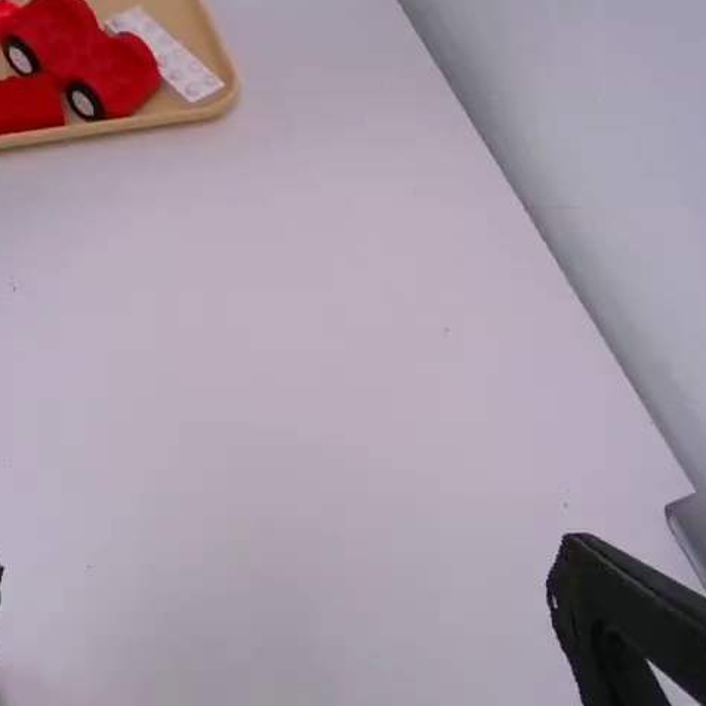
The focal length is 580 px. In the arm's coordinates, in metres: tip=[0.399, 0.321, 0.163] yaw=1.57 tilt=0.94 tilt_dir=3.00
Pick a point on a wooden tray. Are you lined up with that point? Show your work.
Wooden tray: pixel (207, 46)
Where the gripper would land, going straight down: (206, 624)
Offset right in the image ≈ -0.019 m
Offset up in the image ≈ 0.386 m
Image right, in the arm's axes = (cos(yaw), sin(yaw)) = (cos(1.57), sin(1.57)) = (0.001, 1.000)
Image up, in the arm's axes = (-sin(yaw), cos(yaw)) = (-1.000, 0.001)
Move = offset right * image right + offset up * image up = -0.019 * (0.001, 1.000) + 0.386 * (-1.000, 0.001) = (-0.386, -0.019) m
Target = tip + move = (0.399, 0.321) + (-0.386, -0.019) = (0.013, 0.302) m
Length of the move = sqrt((-0.386)^2 + (-0.019)^2) = 0.386 m
Lined up (within 0.02 m)? 0.386 >= 0.02, so no
